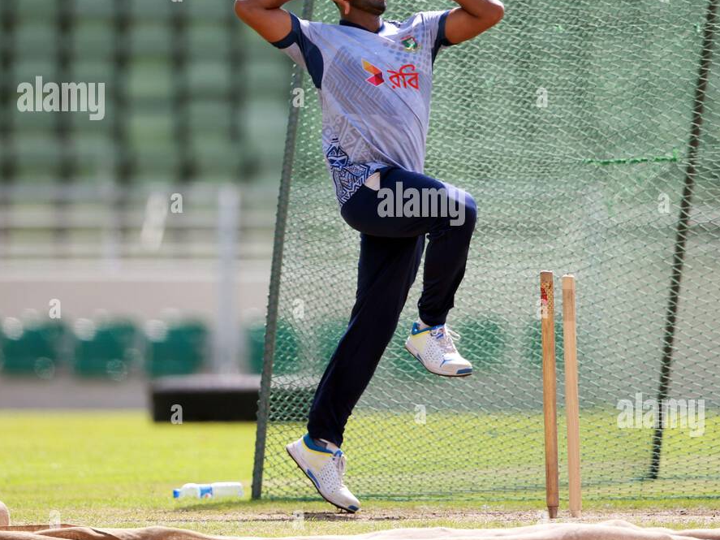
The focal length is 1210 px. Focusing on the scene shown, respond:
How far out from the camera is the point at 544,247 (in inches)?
225

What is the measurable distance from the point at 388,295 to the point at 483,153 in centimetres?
175

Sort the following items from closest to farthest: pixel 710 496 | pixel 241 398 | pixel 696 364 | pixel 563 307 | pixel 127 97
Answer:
pixel 563 307, pixel 710 496, pixel 696 364, pixel 241 398, pixel 127 97

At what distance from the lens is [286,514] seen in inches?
187

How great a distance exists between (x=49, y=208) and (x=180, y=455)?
9326mm

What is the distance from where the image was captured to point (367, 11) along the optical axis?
427 cm

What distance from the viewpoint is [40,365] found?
44.2 ft

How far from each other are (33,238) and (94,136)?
2.67 metres

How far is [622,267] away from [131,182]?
41.7 feet

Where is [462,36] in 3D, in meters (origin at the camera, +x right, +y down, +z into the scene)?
(0.36, -0.83, 4.26)

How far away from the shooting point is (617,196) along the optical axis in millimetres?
5639

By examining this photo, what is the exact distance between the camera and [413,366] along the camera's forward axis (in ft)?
19.1

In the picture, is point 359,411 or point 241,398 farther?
point 241,398

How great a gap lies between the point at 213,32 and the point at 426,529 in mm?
16120

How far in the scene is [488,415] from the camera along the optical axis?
5.80 m

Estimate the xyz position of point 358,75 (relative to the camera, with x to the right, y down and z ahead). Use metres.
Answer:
(-0.01, -0.67, 4.16)

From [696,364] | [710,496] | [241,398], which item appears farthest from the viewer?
[241,398]

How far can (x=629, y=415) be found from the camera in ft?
18.8

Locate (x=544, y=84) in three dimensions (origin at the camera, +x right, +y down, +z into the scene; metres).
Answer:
(0.87, -0.88, 5.71)

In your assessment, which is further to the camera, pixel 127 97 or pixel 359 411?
pixel 127 97

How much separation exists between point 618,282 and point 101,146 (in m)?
13.0

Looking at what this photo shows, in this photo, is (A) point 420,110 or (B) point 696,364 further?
(B) point 696,364

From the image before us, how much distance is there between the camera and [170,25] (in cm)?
1909
